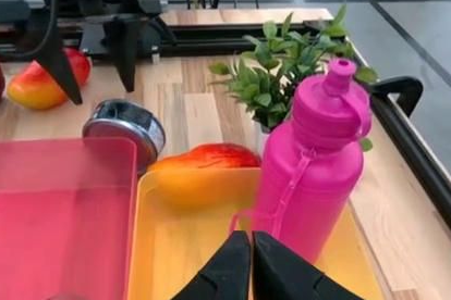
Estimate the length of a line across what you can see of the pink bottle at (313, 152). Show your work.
Physical size: about 7.0 cm
Endpoints: (273, 131), (360, 177)
Size in pixels = sqrt((360 - 273)^2 + (177 - 131)^2) = 98 px
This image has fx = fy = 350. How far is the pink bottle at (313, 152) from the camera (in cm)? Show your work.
Distance = focal length * physical size / size in pixels = 350 * 7.0 / 98 = 25.0 cm
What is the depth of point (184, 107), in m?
0.50
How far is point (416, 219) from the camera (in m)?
0.39
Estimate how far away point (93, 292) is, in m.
0.32
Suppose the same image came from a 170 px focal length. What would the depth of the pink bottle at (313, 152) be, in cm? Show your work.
Distance = focal length * physical size / size in pixels = 170 * 7.0 / 98 = 12.1 cm
